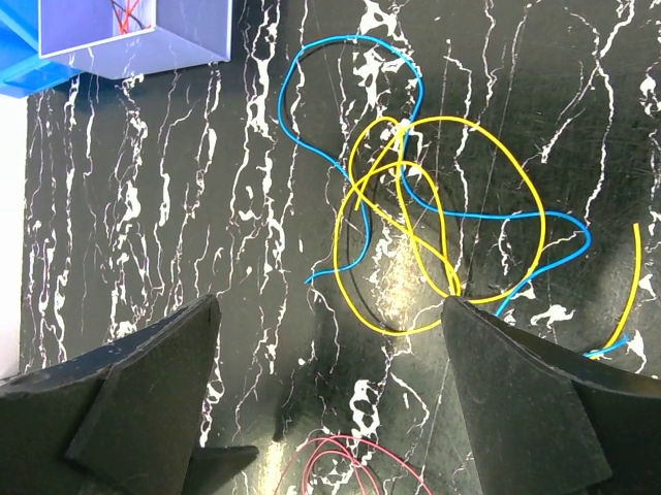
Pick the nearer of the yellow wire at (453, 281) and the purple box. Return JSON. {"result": "yellow wire"}
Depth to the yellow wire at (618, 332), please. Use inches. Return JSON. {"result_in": 8.8}
